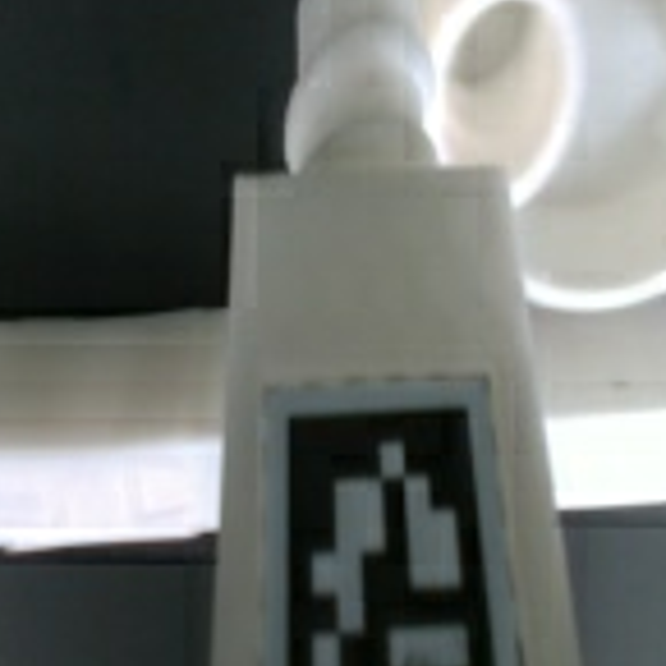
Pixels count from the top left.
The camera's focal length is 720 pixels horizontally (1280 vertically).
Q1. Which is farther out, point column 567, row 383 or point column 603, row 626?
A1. point column 603, row 626

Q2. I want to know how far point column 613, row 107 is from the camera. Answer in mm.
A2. 182 millimetres

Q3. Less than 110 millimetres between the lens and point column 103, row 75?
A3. no

